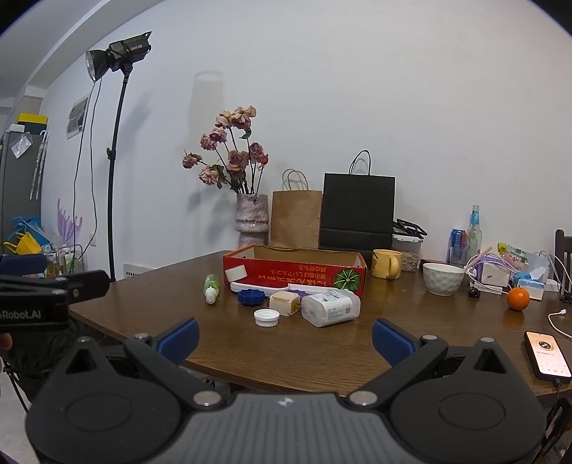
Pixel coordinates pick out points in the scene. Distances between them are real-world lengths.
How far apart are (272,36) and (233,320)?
50.87 inches

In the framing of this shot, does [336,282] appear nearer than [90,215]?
Yes

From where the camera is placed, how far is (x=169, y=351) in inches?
3.72

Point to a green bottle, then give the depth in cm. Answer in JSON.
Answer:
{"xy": [211, 287], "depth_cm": 52.1}

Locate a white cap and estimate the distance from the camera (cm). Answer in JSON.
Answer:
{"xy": [266, 317], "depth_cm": 42.2}

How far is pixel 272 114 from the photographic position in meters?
1.031

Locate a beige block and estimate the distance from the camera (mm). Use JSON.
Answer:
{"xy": [284, 302], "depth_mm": 464}

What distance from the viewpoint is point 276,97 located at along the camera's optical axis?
1011mm

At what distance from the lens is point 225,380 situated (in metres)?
0.291

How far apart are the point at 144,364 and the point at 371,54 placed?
1.265m

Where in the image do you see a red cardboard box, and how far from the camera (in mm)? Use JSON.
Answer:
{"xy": [297, 273], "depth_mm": 590}

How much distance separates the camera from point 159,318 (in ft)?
1.353

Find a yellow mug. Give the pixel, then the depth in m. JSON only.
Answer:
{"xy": [386, 263], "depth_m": 0.754}

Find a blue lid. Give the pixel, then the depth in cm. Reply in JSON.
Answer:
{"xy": [251, 297], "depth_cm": 50.2}

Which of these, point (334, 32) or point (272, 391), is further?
point (334, 32)

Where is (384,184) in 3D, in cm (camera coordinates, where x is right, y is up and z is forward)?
(33.5, 25.0, 84.7)

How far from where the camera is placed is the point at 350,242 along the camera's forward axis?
2.989ft

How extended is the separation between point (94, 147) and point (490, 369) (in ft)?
7.056

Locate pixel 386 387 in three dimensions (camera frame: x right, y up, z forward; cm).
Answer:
(2.6, -3.4, 6.0)

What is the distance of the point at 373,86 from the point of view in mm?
882

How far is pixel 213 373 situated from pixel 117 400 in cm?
27.5

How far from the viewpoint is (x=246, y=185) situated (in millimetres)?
1007

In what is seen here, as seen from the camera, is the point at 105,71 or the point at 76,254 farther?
the point at 76,254
